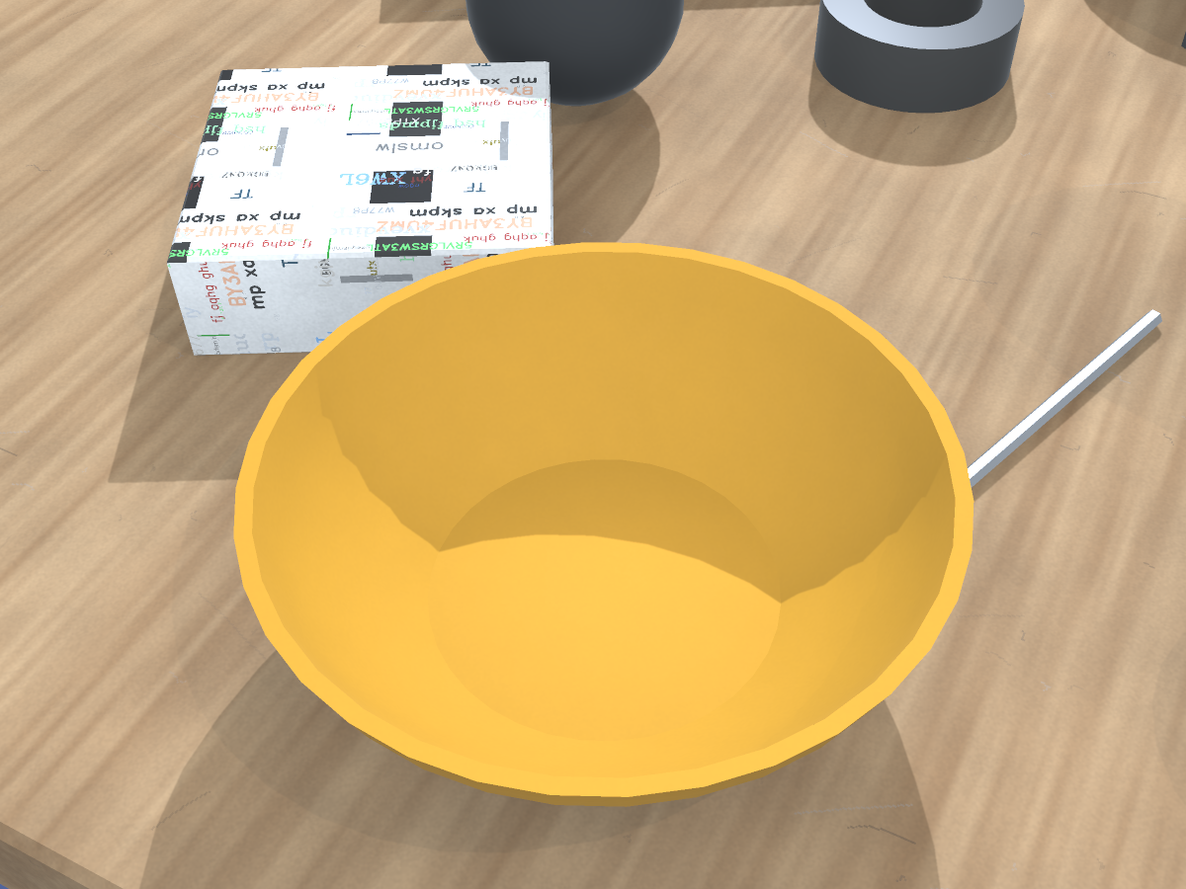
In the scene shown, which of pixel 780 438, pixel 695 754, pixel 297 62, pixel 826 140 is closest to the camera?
pixel 695 754

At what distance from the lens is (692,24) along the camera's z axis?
1.340 ft

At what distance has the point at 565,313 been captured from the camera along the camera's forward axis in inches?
11.18

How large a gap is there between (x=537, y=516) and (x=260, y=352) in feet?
0.27

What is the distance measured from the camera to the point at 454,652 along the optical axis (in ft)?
0.83

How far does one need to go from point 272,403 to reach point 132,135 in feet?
0.51

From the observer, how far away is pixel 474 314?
0.916ft

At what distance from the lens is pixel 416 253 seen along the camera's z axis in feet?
0.97

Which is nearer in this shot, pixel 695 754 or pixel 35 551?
pixel 695 754

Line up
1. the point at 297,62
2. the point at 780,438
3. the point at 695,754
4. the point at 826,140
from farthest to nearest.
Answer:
the point at 297,62, the point at 826,140, the point at 780,438, the point at 695,754

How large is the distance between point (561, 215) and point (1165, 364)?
0.471 ft

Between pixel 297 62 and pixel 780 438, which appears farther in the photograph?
pixel 297 62

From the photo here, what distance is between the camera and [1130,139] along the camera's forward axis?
0.37 m

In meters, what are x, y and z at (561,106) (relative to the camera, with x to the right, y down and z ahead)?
(-0.008, -0.091, 0.380)

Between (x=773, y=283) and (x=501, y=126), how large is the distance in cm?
8.8

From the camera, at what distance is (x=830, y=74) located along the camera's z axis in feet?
1.26

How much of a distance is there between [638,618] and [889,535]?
0.156 feet

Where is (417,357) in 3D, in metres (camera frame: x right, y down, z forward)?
(-0.034, -0.017, 0.275)

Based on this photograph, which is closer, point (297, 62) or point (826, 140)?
point (826, 140)

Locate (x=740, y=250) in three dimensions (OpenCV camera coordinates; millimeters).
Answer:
(35, -46, 337)

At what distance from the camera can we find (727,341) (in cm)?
28.0

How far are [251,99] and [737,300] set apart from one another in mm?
134

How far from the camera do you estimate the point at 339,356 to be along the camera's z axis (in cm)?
26.2
